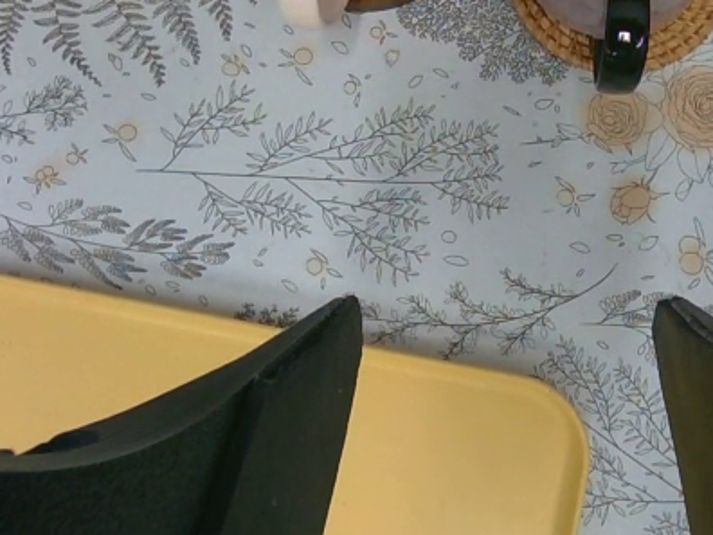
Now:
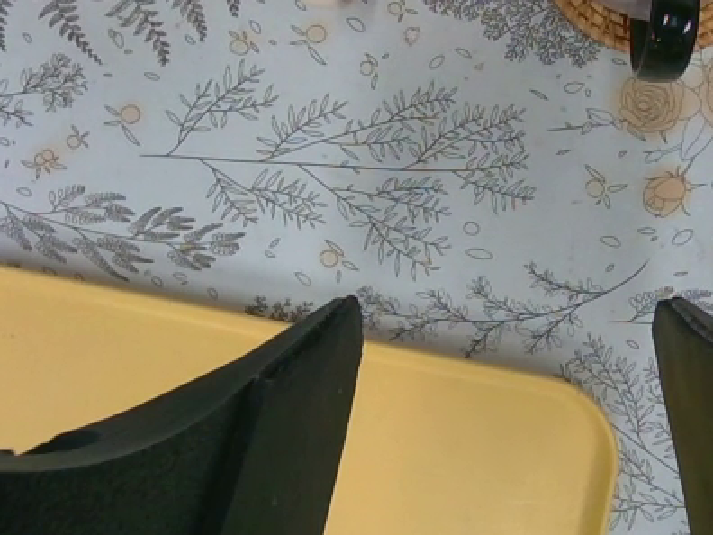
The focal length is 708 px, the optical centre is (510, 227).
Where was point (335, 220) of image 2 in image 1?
[320, 230]
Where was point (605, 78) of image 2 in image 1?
[574, 95]
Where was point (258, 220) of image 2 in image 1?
[247, 231]
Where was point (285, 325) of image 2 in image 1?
[276, 329]
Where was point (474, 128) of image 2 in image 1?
[451, 143]
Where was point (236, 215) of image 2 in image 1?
[226, 226]
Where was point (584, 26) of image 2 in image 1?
[552, 47]
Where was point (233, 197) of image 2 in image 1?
[223, 209]
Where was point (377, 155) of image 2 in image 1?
[360, 169]
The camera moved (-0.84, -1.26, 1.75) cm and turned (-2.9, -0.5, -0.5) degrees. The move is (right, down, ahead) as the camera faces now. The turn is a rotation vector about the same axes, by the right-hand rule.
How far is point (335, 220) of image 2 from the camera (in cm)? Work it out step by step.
In image 1: (320, 230)
Lens distortion: small
Without the rotation = (320, 230) rotated by (2.9, 0.5, 0.5) degrees = (327, 193)
Parallax in y = 193 - 220 = -27 px
Pixels from centre = 193 - 227 = -34 px
Depth = (focal length × move down - pixels from centre × move ahead) / parallax = (708 × (-1.26) - (-34) × 1.75) / (-27) = (-892.08 - (-59.5)) / (-27) = -832.58 / (-27) = 30.8 cm
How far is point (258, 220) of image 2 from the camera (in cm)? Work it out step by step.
In image 1: (247, 231)
Lens distortion: small
Without the rotation = (247, 231) rotated by (2.9, 0.5, 0.5) degrees = (254, 193)
Parallax in y = 193 - 220 = -27 px
Pixels from centre = 193 - 227 = -34 px
Depth = (focal length × move down - pixels from centre × move ahead) / parallax = (708 × (-1.26) - (-34) × 1.75) / (-27) = (-892.08 - (-59.5)) / (-27) = -832.58 / (-27) = 30.8 cm
